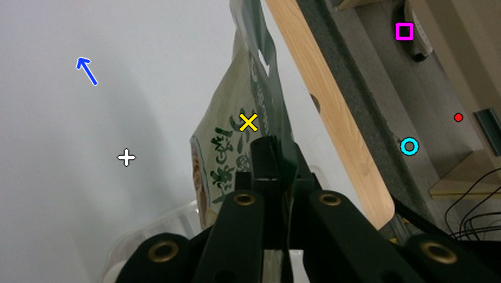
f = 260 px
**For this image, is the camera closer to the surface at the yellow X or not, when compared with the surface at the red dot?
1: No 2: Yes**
2

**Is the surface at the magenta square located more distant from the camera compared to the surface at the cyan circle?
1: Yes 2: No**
1

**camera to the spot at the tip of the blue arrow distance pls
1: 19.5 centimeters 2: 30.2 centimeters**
2

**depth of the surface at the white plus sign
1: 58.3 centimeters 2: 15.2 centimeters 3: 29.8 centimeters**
3

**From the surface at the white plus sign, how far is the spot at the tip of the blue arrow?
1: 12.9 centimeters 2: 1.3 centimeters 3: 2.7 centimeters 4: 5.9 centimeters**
1

